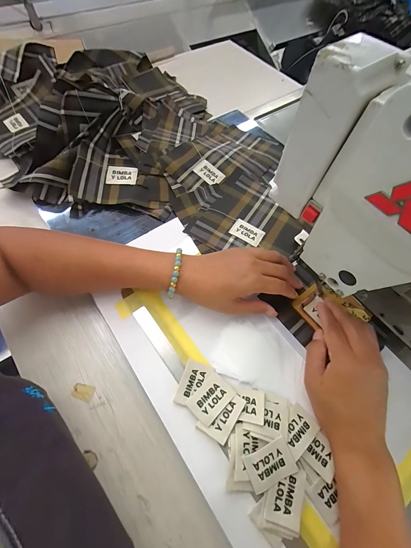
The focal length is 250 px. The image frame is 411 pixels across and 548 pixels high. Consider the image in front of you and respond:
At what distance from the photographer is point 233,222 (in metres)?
0.397

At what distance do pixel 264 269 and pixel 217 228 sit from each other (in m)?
0.125

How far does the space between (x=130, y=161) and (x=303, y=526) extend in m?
0.516

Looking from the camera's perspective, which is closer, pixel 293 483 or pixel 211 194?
pixel 293 483

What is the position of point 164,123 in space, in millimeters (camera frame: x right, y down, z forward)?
(-80, -292, 480)

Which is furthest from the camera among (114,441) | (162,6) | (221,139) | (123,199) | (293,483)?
(162,6)

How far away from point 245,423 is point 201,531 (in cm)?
10.6

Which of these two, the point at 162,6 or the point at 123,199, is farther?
the point at 162,6

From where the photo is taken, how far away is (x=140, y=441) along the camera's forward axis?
280 millimetres

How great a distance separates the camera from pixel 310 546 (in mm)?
233

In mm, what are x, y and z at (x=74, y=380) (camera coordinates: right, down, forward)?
(-161, 132, 306)

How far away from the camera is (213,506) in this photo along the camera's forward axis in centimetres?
24.4

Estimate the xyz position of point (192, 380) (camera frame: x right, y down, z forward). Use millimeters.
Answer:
(-15, 125, 290)

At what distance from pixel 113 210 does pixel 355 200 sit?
0.339 meters

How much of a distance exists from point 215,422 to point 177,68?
0.925m

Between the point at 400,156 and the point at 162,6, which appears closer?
the point at 400,156

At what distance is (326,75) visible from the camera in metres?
0.171

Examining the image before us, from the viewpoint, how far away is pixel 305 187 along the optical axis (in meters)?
0.234

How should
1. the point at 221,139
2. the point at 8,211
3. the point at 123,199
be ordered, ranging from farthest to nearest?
the point at 221,139
the point at 8,211
the point at 123,199

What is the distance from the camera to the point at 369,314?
33.7cm

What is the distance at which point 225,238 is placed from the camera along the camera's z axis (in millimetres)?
383

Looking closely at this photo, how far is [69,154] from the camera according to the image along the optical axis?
386 mm

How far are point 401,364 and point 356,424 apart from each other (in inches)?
5.21
